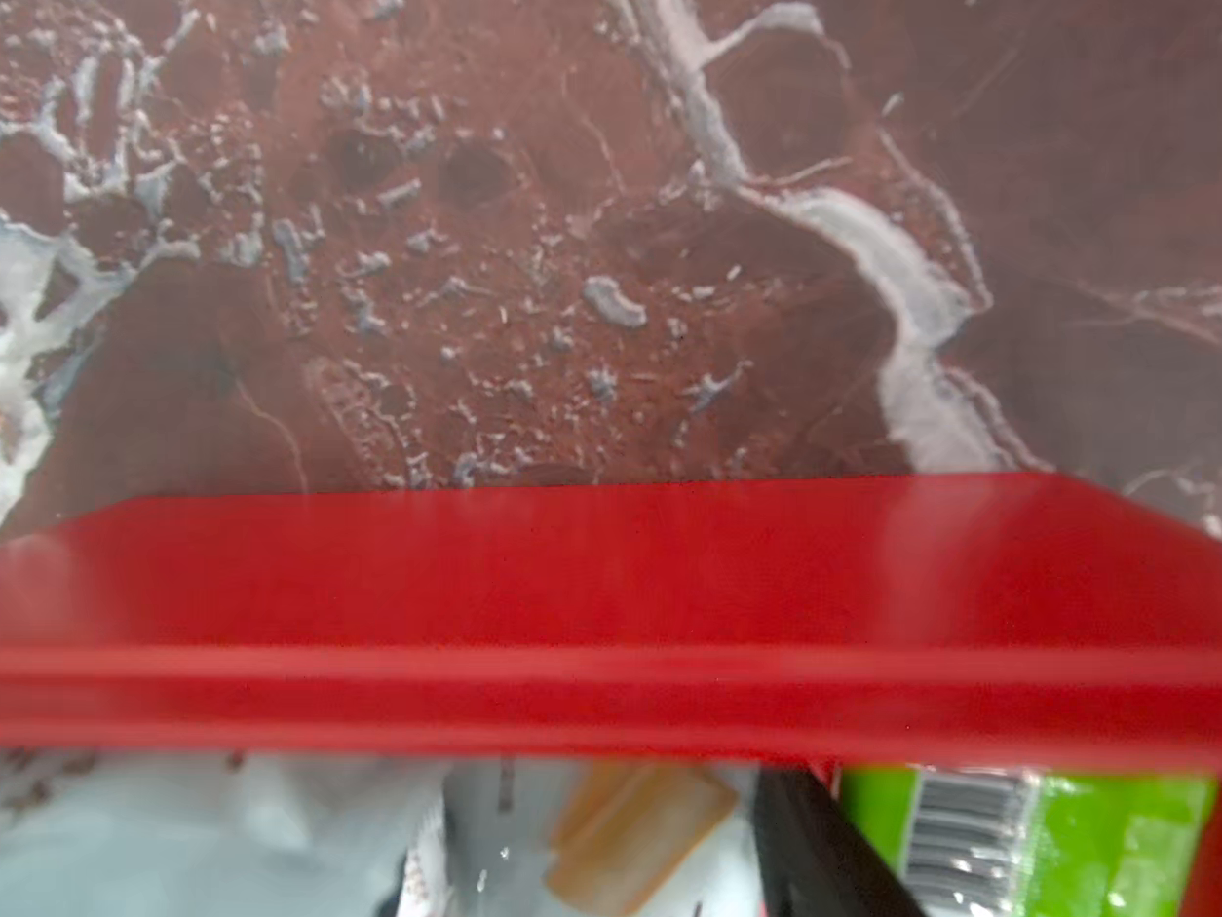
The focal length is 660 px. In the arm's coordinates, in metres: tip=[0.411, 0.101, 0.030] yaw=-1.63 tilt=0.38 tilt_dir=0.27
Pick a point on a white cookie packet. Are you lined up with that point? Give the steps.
White cookie packet: pixel (599, 903)
Spot straight below the gripper: (581, 790)
Error right in the image ≈ 0.003 m
Error up in the image ≈ -0.013 m
Image right, in the arm's axes = (cos(yaw), sin(yaw)) = (cos(-1.63), sin(-1.63)) = (-0.059, -0.998)
Image up, in the arm's axes = (-sin(yaw), cos(yaw)) = (0.998, -0.059)
Move = error right * image right + error up * image up = 0.003 * (-0.059, -0.998) + (-0.013) * (0.998, -0.059) = (-0.013, -0.002) m
Goal = tip + move = (0.411, 0.101) + (-0.013, -0.002) = (0.398, 0.099) m
Length of the move = sqrt((-0.013)^2 + (-0.002)^2) = 0.013 m
Lined up (within 0.02 m)? 0.013 < 0.02, so yes
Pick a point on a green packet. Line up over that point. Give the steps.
Green packet: pixel (1077, 874)
Spot straight below the gripper: (581, 790)
Error right in the image ≈ 0.066 m
Error up in the image ≈ -0.005 m
Image right, in the arm's axes = (cos(yaw), sin(yaw)) = (cos(-1.63), sin(-1.63)) = (-0.059, -0.998)
Image up, in the arm's axes = (-sin(yaw), cos(yaw)) = (0.998, -0.059)
Move = error right * image right + error up * image up = 0.066 * (-0.059, -0.998) + (-0.005) * (0.998, -0.059) = (-0.009, -0.066) m
Goal = tip + move = (0.411, 0.101) + (-0.009, -0.066) = (0.402, 0.035) m
Length of the move = sqrt((-0.009)^2 + (-0.066)^2) = 0.067 m
Lined up already (within 0.02 m)? 0.067 >= 0.02, so no
